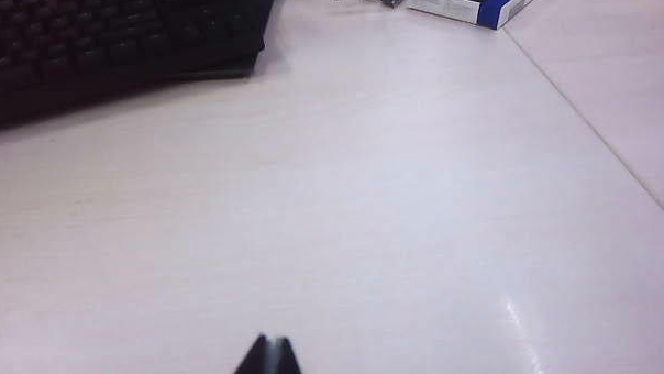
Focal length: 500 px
- What distance along the pointing axis separates the jaws from the black keyboard at x=62, y=47 (cm)? Roughly is fine. Tell me briefly.
- Still 30 cm.
- Quick one: lateral offset from the jaws to the black keyboard at x=62, y=47 (cm)? Roughly is fine. Tell me briefly.
- Looks like 19 cm to the left.
